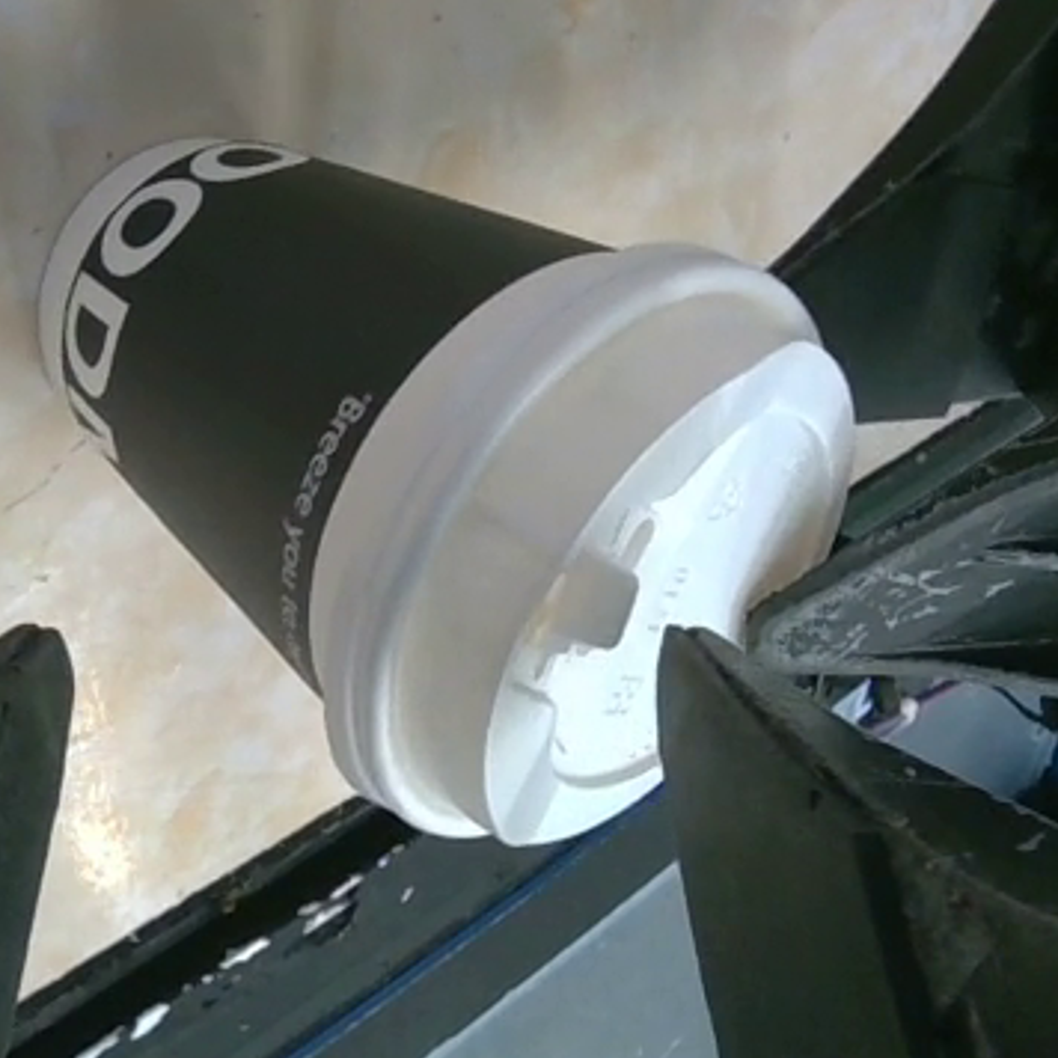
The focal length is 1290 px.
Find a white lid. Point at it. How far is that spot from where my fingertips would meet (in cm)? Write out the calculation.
Where the fingertips would meet: pixel (360, 664), depth: about 14.9 cm
White lid: pixel (595, 479), depth: about 14.3 cm
Ahead = object depth - fingertip depth = 14.3 - 14.9 = -0.6 cm
Right of the fingertips: about 2.6 cm
Down from the fingertips: about -2.1 cm
Straight-line distance = sqrt(ahead^2 + right^2 + down^2) = sqrt((-0.6)^2 + 2.6^2 + (-2.1)^2) = 3.4 cm
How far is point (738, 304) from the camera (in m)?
0.159
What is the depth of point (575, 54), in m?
0.287
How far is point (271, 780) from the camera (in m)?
0.337
